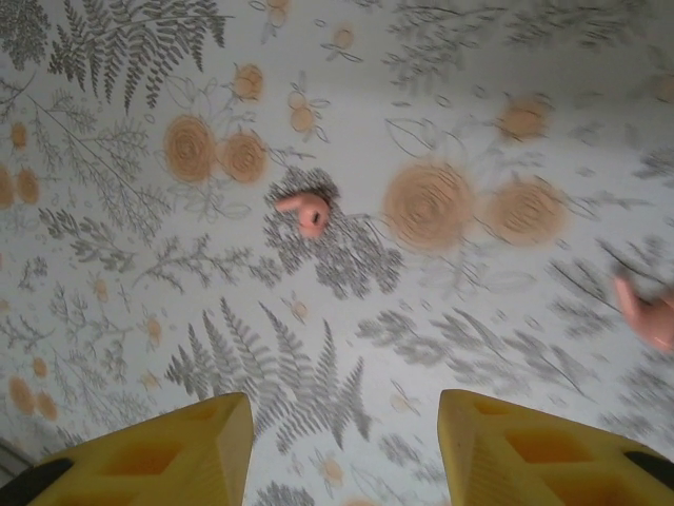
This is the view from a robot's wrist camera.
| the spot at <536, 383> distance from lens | 18.5 cm |
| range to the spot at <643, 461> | 6.0 cm |
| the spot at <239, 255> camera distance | 24.4 cm |
